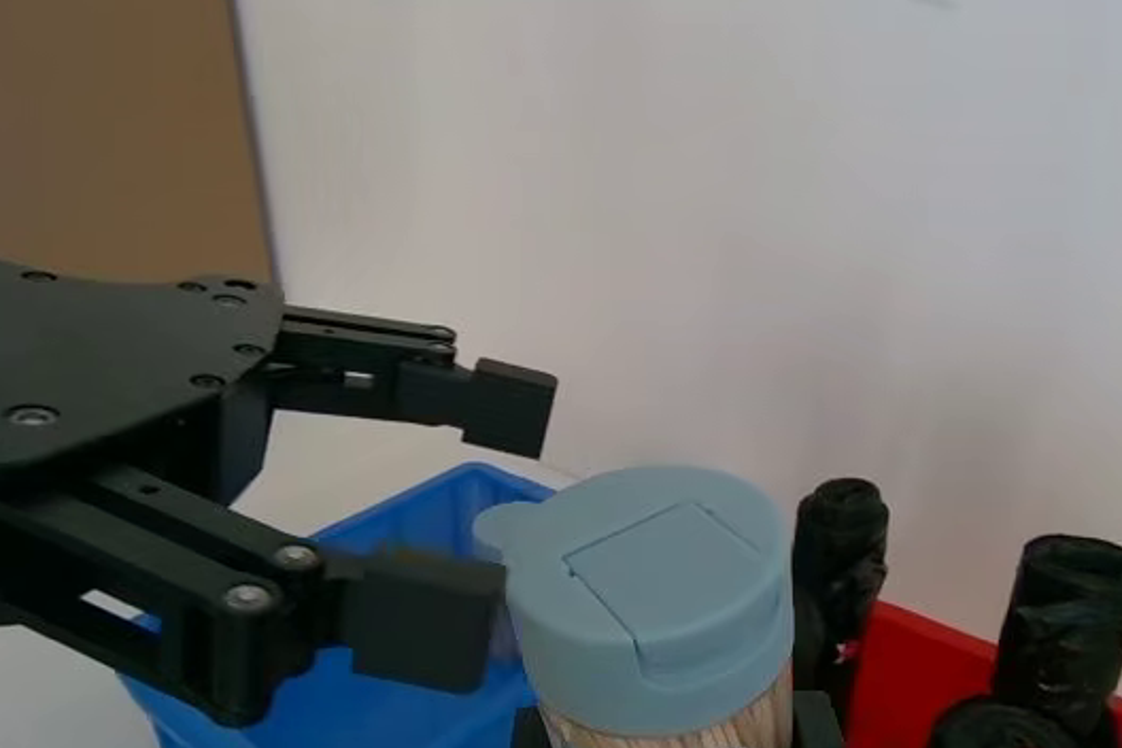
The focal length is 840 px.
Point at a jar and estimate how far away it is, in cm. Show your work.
Position in the image: (651, 570)
Opposite edges: (548, 729), (791, 644)
Size in the image = sqrt((791 - 548)^2 + (729 - 644)^2) = 257 px
Real size: about 4.2 cm
Distance from the camera = focal length * real size / size in the image = 840 * 4.2 / 257 = 13.7 cm
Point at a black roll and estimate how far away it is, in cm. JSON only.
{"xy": [1080, 587], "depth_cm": 29.9}
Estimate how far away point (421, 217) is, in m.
0.667
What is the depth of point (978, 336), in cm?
45.5
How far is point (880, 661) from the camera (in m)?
0.434
